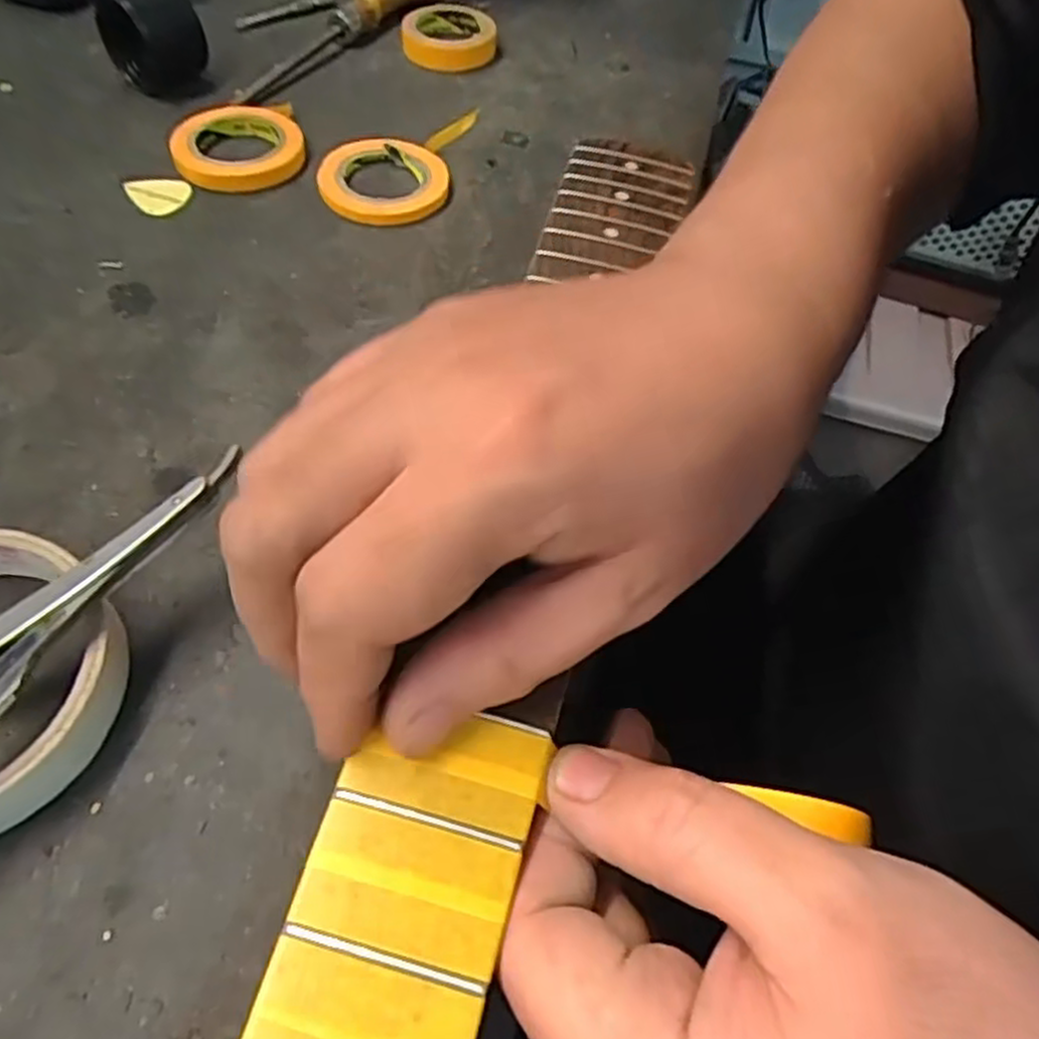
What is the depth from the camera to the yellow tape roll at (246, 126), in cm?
35.5
